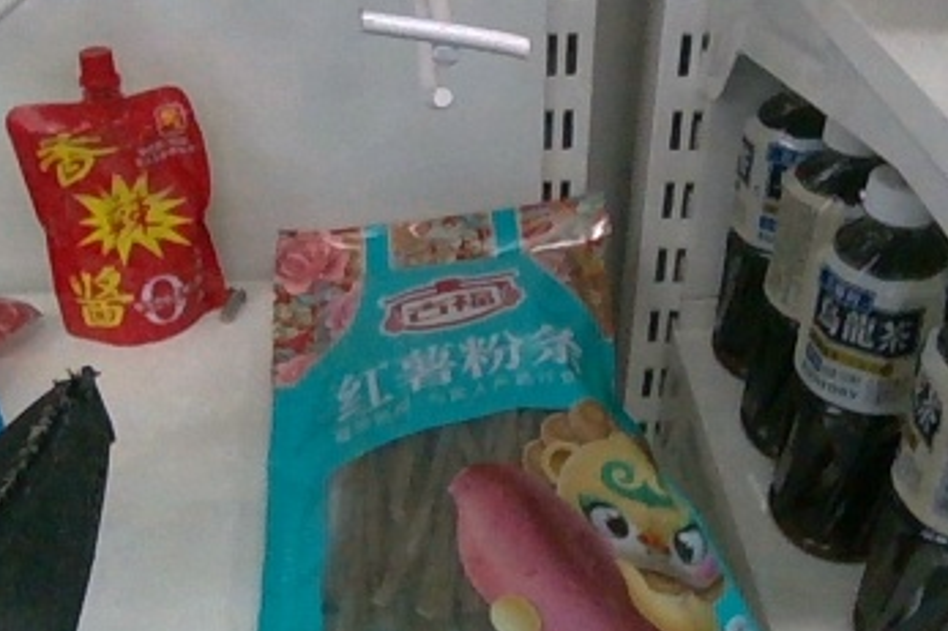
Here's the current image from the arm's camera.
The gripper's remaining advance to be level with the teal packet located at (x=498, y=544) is 8.9 inches.
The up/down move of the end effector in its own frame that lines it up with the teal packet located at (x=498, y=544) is 11.0 inches down.
